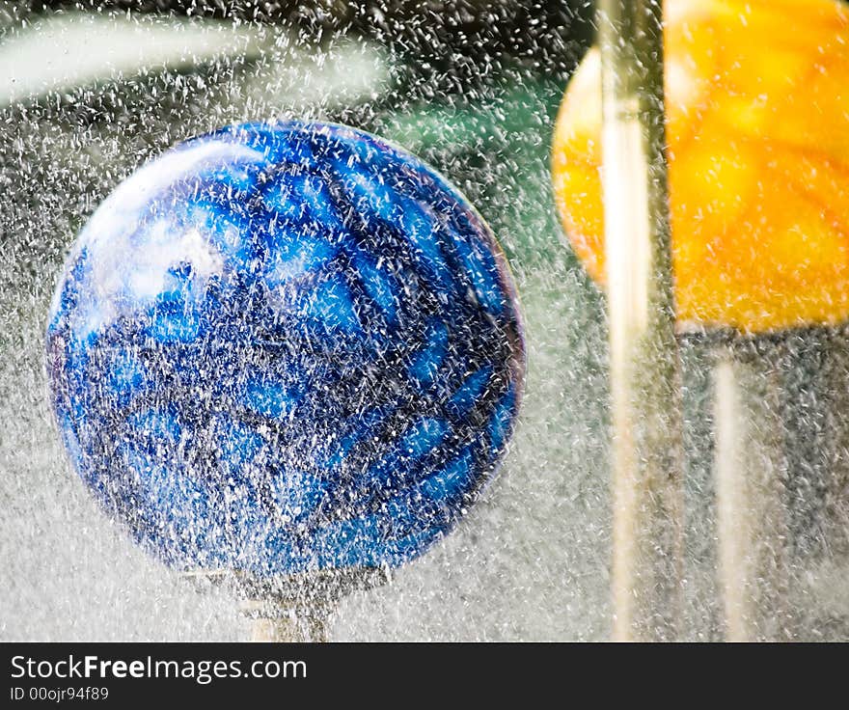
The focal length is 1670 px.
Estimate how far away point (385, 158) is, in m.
0.960
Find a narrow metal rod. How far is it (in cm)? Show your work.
Location: (288, 621)
Endpoints: (242, 612), (329, 624)
Span in the image = √((329 - 242)² + (624 - 612)²) = 88 px
True span ≈ 5.3 cm
Distance = focal length × true span / span in the image = 1670 × 5.3 / 88 = 100.6 cm
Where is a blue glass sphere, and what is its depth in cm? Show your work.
Location: (286, 353)
Endpoints: (46, 345), (521, 357)
Span in the image = √((521 - 46)² + (357 - 345)²) = 475 px
True span ≈ 26.3 cm
Distance = focal length × true span / span in the image = 1670 × 26.3 / 475 = 92.5 cm
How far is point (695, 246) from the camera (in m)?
1.126
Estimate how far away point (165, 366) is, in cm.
92.6
